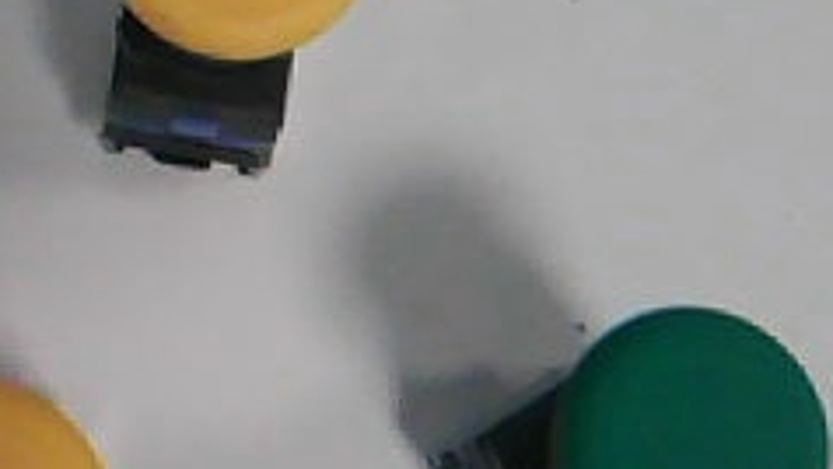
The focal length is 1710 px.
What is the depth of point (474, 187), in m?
0.319
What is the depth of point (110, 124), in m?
0.286
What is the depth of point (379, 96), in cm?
31.9
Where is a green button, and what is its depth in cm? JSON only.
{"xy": [691, 428], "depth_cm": 24.0}
